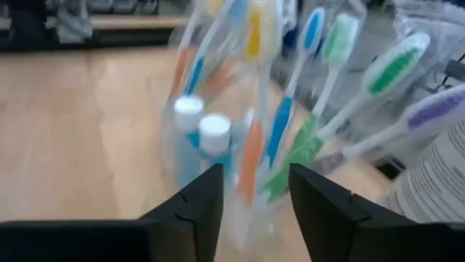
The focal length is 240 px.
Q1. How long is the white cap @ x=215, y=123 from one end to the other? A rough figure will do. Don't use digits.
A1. three centimetres

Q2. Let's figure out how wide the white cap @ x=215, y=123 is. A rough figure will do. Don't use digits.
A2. two centimetres

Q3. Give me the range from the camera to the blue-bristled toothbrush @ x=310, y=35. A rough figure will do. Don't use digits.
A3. sixteen centimetres

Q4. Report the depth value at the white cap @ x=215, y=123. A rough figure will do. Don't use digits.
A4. seventeen centimetres

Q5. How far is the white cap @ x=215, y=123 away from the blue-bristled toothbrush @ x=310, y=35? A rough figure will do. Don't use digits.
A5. nine centimetres

